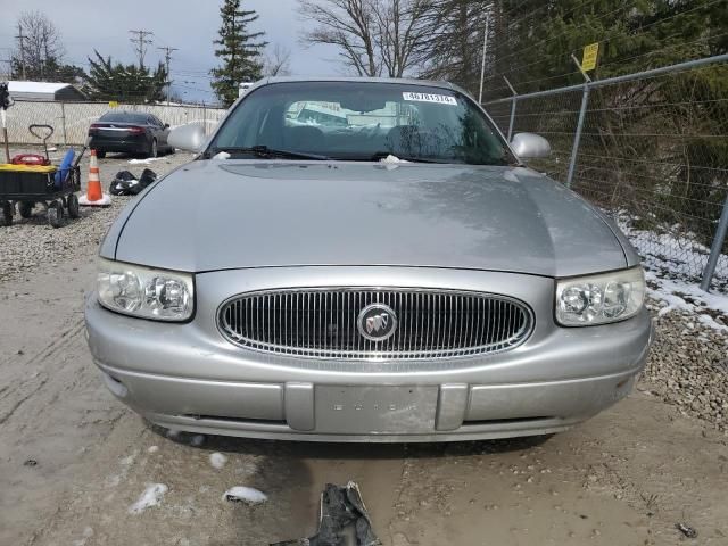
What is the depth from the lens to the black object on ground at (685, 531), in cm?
195.6
